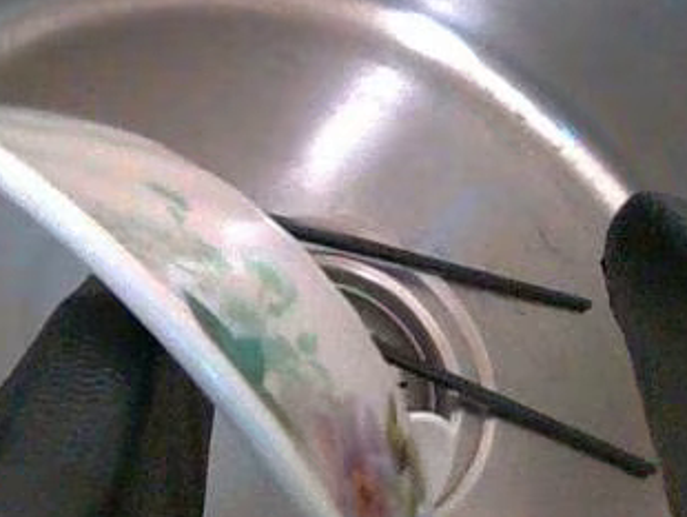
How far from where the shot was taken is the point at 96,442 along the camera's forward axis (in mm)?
63

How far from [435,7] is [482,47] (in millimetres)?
26

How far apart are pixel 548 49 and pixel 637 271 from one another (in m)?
0.287

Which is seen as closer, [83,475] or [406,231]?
[83,475]

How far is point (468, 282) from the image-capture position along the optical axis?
1.185 ft

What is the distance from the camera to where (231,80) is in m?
0.353

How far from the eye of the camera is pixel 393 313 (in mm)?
349

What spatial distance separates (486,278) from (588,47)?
102 millimetres

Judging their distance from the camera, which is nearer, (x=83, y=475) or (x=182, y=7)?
(x=83, y=475)

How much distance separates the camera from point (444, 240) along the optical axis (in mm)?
363

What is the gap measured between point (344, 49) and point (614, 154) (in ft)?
0.403

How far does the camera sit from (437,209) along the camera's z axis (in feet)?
1.201

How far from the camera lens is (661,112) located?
0.356 meters

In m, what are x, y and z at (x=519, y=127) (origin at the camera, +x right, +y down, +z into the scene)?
(0.075, -0.056, 0.381)

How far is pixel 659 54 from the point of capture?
34.3 cm

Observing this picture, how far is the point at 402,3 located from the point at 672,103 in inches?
4.55

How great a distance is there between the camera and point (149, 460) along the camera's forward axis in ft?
0.218

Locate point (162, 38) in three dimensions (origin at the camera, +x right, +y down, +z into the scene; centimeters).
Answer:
(-7.1, -8.6, 34.5)

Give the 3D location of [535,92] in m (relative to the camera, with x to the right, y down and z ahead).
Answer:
(0.081, -0.071, 0.377)

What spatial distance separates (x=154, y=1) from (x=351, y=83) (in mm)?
85
